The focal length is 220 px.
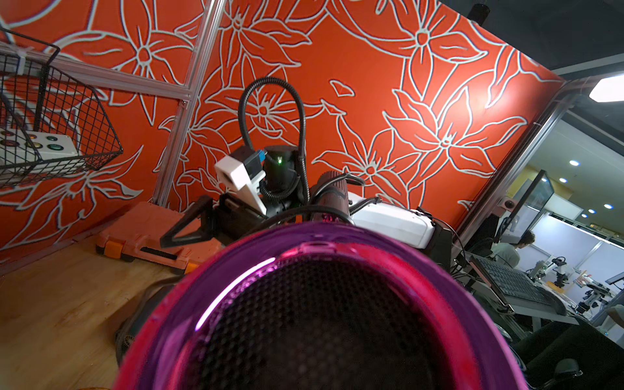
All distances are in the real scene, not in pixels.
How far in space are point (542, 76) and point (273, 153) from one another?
834mm

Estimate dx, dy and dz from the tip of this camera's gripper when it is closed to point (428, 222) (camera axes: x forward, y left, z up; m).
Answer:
(0.339, -0.223, -0.012)

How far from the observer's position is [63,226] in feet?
1.74

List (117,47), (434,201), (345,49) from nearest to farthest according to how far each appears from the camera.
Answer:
(117,47) → (345,49) → (434,201)

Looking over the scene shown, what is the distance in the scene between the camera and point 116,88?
0.47 meters

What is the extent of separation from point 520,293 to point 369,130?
646 mm

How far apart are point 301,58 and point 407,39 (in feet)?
1.04

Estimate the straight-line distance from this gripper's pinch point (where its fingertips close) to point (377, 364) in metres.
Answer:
0.04

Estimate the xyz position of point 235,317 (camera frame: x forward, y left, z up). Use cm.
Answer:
(6.6, 2.4, -3.6)

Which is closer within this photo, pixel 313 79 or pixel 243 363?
pixel 243 363

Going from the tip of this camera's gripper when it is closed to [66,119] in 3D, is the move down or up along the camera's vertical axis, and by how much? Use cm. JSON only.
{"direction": "up", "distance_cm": 17.9}

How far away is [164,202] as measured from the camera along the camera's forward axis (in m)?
0.83

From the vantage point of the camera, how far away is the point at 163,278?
1.863ft

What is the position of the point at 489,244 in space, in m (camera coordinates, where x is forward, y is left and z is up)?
(0.726, -0.579, -0.175)

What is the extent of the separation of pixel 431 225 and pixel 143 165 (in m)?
0.83

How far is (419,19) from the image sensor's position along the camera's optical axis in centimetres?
62.2

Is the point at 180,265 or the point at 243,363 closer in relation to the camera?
the point at 243,363

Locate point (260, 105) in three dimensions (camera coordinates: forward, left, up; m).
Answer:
(0.727, 0.183, 0.259)

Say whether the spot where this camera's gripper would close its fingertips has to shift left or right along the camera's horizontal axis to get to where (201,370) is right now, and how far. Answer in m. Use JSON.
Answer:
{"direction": "left", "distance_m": 0.031}

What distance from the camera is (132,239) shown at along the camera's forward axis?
1.823ft

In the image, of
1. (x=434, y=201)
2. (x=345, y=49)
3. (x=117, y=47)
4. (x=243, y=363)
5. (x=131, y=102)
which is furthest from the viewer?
(x=434, y=201)

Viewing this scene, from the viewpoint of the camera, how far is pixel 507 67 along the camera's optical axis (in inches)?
24.85

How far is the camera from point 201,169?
2.629ft

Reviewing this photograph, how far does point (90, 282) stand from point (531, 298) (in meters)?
1.18

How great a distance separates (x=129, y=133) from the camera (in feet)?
1.94

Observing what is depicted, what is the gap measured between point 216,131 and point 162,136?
0.550ft
